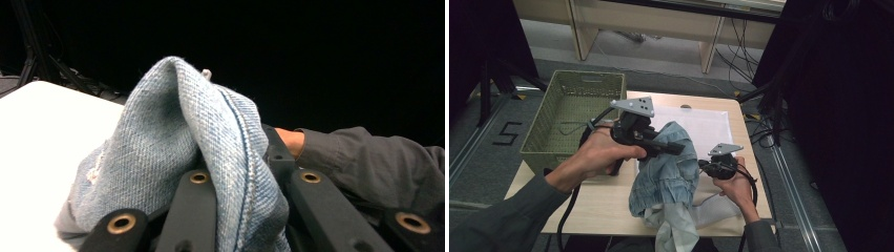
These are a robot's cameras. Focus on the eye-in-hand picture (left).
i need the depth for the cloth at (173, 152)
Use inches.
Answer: Roughly 3.4 inches.
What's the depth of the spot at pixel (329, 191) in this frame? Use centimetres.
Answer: About 6.6 centimetres from the camera.
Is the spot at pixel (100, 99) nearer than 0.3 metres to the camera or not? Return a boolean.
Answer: False
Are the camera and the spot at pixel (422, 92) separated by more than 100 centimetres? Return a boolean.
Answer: False
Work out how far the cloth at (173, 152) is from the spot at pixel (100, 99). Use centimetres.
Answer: Somewhere around 57.9 centimetres.
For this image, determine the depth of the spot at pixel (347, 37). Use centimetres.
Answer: Roughly 72.6 centimetres.
